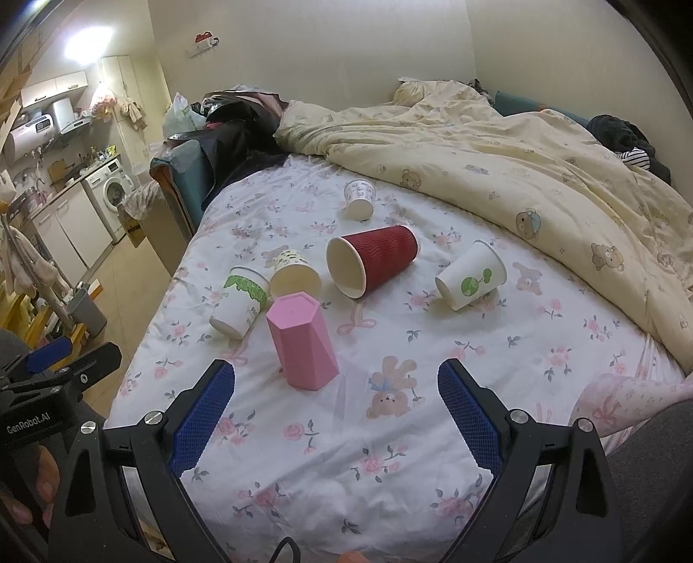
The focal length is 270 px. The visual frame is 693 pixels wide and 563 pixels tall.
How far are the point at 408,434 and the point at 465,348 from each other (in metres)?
0.127

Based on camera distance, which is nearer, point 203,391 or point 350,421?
point 203,391

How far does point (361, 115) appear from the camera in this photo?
1146mm

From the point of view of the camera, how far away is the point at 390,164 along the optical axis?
59.0cm

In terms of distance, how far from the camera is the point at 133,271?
1529 mm

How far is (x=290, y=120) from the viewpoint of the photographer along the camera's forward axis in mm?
1056

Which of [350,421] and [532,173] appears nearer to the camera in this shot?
[350,421]

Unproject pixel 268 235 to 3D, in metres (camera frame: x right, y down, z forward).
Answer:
(-0.140, -0.110, 0.535)

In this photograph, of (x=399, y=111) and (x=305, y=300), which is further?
(x=399, y=111)

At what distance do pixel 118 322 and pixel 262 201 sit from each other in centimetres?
126.5

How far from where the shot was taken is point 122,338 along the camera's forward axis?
3.506 feet

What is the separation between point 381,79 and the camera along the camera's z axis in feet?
4.125

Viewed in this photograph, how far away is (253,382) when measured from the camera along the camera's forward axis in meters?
0.294

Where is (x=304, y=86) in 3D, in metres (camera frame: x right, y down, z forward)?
(-0.195, -1.254, 1.304)

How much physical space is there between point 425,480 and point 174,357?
0.346 metres

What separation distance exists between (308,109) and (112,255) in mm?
2197

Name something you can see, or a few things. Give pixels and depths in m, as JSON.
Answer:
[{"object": "green-printed cup", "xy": [240, 301], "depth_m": 0.327}, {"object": "tilted pink cup", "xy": [302, 341], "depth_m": 0.244}, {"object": "soft bed", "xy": [390, 485], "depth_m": 0.183}]

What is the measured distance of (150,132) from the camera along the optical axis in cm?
224.0
